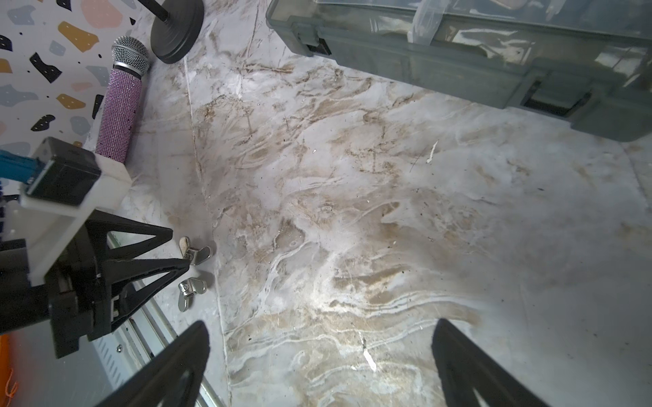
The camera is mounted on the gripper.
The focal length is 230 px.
What lateral correction lines the TCP up with the smoky-grey organizer box seen at (546, 50)? I'd say 16.2 cm to the right.
Using the camera on the wrist, should the hand be nudged up or down to point right at the smoky-grey organizer box seen at (546, 50)? Head up to aim at the smoky-grey organizer box seen at (546, 50).
How much does the wrist need to advance for the fingertips to be even with the smoky-grey organizer box seen at (546, 50)? About 13.2 cm along the axis.
